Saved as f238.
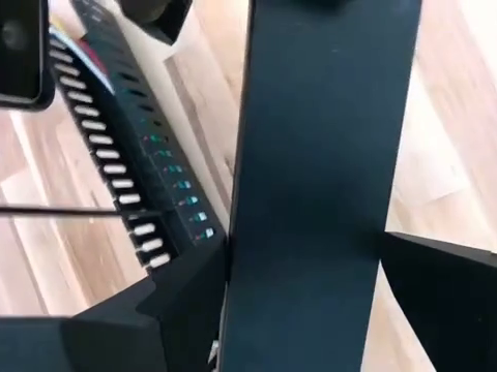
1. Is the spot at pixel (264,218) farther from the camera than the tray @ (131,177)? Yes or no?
no
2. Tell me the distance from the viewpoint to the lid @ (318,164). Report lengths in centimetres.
The lid @ (318,164) sits about 10.0 cm away.
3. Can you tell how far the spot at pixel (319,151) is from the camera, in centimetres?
Somewhere near 10.0 cm.
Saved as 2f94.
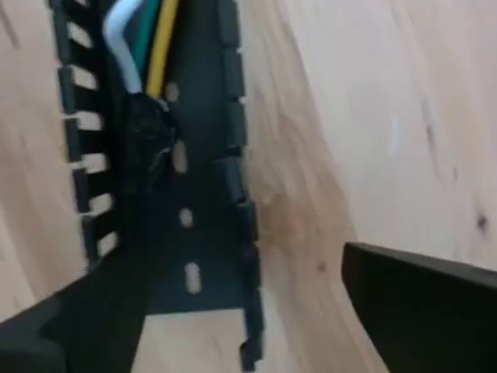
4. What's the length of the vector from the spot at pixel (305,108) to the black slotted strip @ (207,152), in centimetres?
Best guess: 4.1 cm.
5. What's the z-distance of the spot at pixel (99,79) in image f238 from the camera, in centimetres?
I'd estimate 30.1 cm.
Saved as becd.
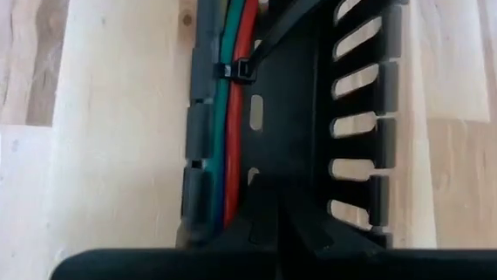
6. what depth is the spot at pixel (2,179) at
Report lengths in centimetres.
Depth: 9.3 cm.
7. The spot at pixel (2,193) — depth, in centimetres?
Roughly 9.2 cm from the viewpoint.
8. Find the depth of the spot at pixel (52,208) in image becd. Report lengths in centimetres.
I'd say 9.6 cm.
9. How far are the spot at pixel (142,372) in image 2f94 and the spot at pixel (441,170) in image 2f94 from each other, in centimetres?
14.5 cm or so.
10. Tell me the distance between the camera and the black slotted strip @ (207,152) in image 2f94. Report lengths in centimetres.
Roughly 15.0 cm from the viewpoint.
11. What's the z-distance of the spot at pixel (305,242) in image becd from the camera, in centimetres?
Depth: 6.4 cm.
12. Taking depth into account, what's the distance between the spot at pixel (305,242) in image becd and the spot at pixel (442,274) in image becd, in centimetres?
Somewhere around 3.1 cm.
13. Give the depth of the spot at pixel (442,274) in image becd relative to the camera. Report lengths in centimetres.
Looks like 3.6 cm.
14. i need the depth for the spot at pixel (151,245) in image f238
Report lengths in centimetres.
It's 27.6 cm away.
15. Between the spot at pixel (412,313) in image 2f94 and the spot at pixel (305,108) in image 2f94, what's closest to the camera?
The spot at pixel (412,313) in image 2f94 sits closer.
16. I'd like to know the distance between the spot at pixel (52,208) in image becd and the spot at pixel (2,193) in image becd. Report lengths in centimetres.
Around 1.6 cm, point to point.
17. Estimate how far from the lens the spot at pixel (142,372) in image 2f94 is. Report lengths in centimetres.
Somewhere near 16.0 cm.
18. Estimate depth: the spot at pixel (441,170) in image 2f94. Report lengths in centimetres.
Depth: 15.9 cm.
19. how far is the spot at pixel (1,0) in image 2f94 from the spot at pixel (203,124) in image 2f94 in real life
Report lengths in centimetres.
roughly 9.2 cm
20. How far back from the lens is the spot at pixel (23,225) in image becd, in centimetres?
It's about 9.3 cm away.
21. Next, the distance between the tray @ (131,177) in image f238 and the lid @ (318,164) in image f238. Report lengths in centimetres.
They're about 22.7 cm apart.
